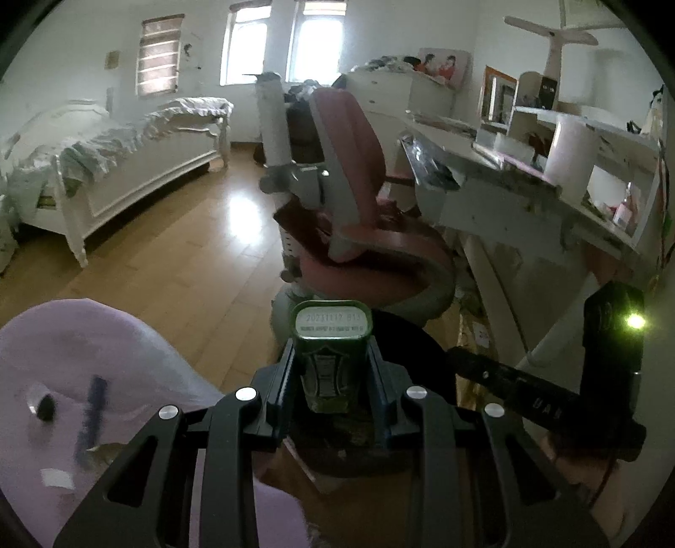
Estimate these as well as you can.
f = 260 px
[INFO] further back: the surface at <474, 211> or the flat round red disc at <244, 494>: No flat round red disc in view.
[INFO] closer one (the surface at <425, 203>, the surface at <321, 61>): The surface at <425, 203>.
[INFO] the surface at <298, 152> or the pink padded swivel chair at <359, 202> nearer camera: The pink padded swivel chair at <359, 202>.
